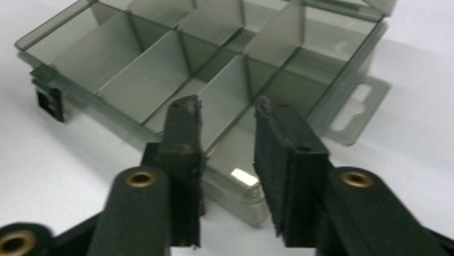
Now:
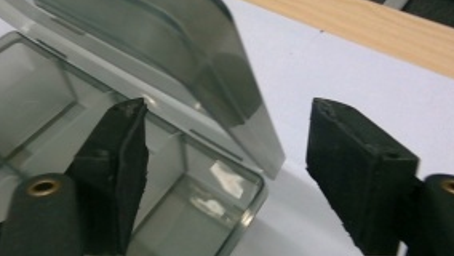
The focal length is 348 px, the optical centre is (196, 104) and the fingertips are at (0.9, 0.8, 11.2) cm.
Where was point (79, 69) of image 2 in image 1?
out of view
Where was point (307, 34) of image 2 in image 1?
out of view
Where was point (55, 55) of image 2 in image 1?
out of view
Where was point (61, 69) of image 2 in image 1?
out of view
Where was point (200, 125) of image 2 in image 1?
out of view
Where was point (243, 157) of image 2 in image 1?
[360, 4]
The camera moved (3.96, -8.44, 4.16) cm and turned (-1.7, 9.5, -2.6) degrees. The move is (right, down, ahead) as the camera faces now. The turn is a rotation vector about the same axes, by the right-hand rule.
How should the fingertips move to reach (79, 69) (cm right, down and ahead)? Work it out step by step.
In image 1: out of view, so can't triangulate
Depth: about 20.7 cm
Right of the camera = (x - centre x) * depth / focal length = (79 - 196) * 20.7 / 348 = -7.0 cm
Down from the camera = (y - centre y) * depth / focal length = (69 - 104) * 20.7 / 348 = -2.1 cm
Offset = (right, down, depth) - fingertips = (-7.0, -2.1, 20.7) - (0.9, 0.8, 11.2) = (-7.9, -2.9, 9.5) cm
Would the fingertips close on that exact spot? no
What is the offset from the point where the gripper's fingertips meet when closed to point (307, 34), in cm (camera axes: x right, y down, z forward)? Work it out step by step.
In image 1: out of view, so can't triangulate
Depth: about 28.3 cm
Right of the camera = (x - centre x) * depth / focal length = (307 - 196) * 28.3 / 348 = 9.0 cm
Down from the camera = (y - centre y) * depth / focal length = (34 - 104) * 28.3 / 348 = -5.7 cm
Offset = (right, down, depth) - fingertips = (9.0, -5.7, 28.3) - (0.9, 0.8, 11.2) = (8.1, -6.5, 17.1) cm
Would the fingertips close on that exact spot? no
